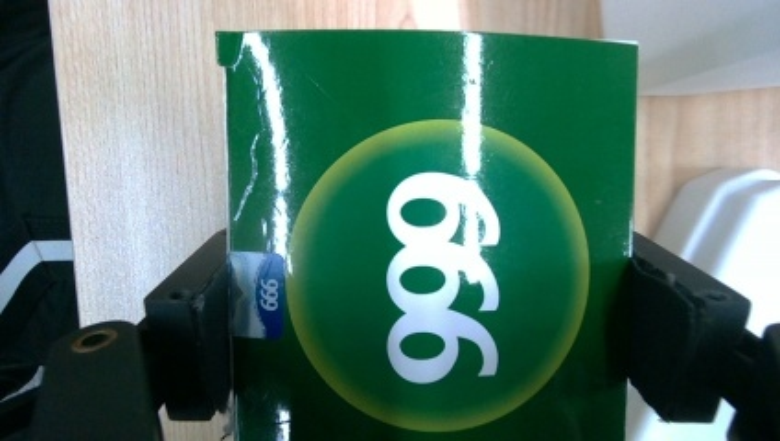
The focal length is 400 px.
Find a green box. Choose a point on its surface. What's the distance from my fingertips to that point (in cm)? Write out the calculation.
Where the fingertips would meet: pixel (420, 243), depth ≈ 11.2 cm
Green box: pixel (431, 146), depth ≈ 7.2 cm
Forward = object depth − fingertip depth = 7.2 − 11.2 = -4.0 cm
Right of the fingertips ≈ -0.1 cm
Down from the fingertips ≈ -2.0 cm
Distance = √(forward² + right² + down²) = √((-4.0)² + (-0.1)² + (-2.0)²) = 4.5 cm
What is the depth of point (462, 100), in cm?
7.2
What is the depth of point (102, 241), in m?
0.146
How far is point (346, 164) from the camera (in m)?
0.072
